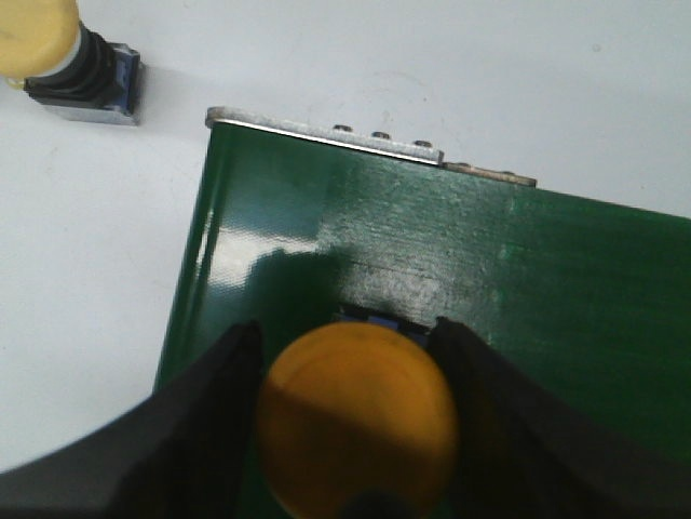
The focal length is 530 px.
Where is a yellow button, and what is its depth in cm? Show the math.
Location: (356, 410)
Edge pixels: (257, 421), (457, 421)
Size in the image = 457 - 257 = 200 px
Physical size ~ 3.9 cm
Depth = focal length * physical size / size in the image = 530 * 3.9 / 200 = 10.3 cm
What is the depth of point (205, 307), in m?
0.17
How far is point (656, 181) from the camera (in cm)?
25.4
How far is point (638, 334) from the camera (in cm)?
17.7
